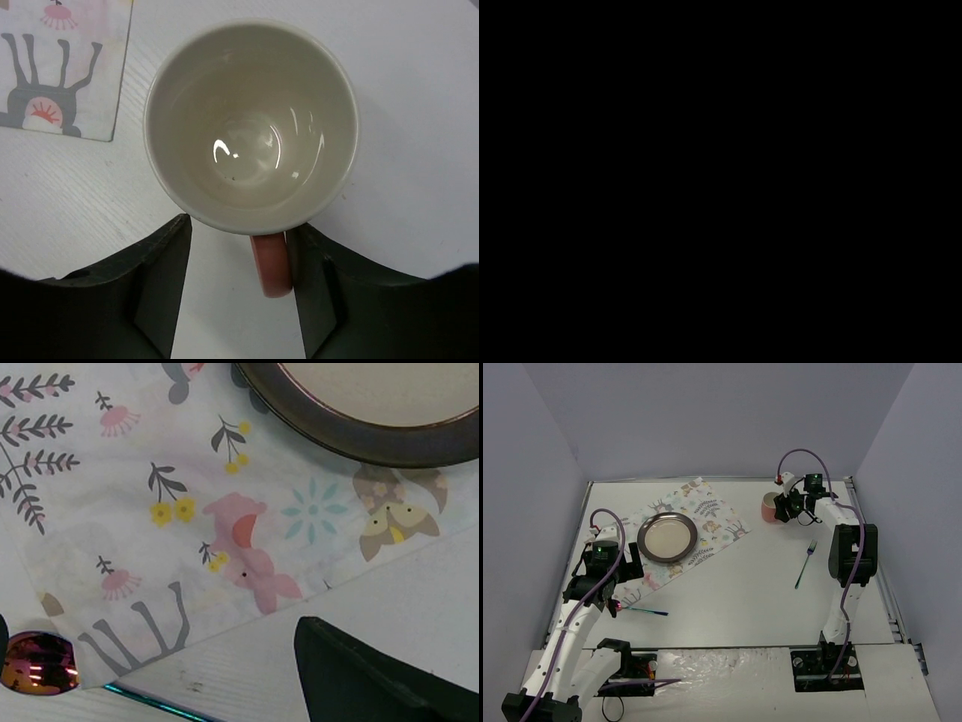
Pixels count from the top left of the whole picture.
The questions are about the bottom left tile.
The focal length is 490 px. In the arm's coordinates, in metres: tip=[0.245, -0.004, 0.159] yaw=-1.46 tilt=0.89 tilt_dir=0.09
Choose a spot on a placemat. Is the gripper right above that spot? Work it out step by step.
Placemat: pixel (149, 449)
Spot straight below the gripper: (153, 598)
Gap right in the picture ≈ -0.002 m
Gap up in the picture ≈ 0.089 m
Picture right, in the arm's axes = (cos(yaw), sin(yaw)) = (cos(-1.46), sin(-1.46)) = (0.111, -0.994)
Picture up, in the arm's axes = (-sin(yaw), cos(yaw)) = (0.994, 0.111)
Move = gap right · picture right + gap up · picture up = -0.002 · (0.111, -0.994) + 0.089 · (0.994, 0.111) = (0.088, 0.012) m
Target = tip + move = (0.245, -0.004) + (0.088, 0.012) = (0.333, 0.008) m
Length of the move = √(0.088² + 0.012²) = 0.089 m
Lined up (within 0.02 m)? 0.089 ≥ 0.02, so no
